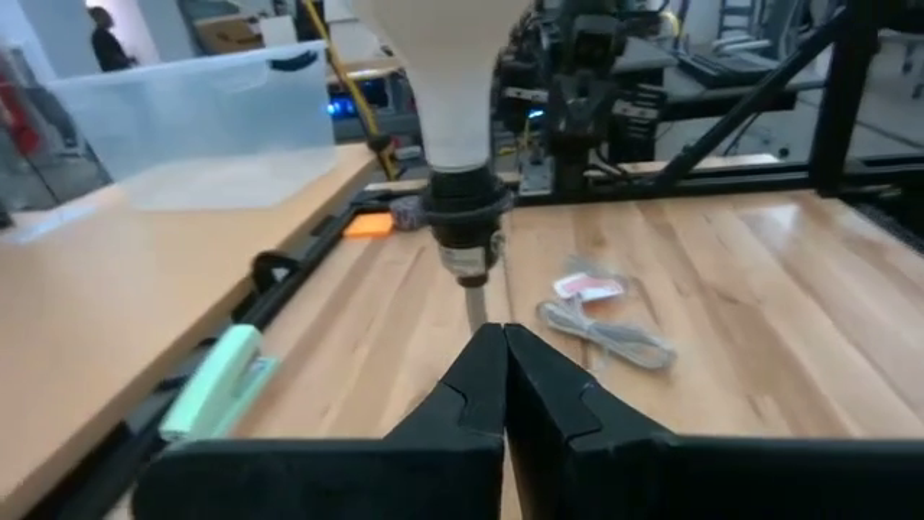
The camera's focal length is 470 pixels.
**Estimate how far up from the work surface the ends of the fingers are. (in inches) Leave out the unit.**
9

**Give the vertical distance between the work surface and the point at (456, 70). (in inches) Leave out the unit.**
11

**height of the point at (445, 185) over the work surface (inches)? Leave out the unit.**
9

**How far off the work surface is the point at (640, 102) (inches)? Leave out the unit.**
7

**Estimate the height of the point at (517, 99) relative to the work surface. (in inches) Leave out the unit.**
8

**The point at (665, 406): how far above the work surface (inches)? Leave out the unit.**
0

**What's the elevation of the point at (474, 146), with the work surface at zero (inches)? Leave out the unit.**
9

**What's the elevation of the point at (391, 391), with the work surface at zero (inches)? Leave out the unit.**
0

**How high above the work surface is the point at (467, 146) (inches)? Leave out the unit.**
9

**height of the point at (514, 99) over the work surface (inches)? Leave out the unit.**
8

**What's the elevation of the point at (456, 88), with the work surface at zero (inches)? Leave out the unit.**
10

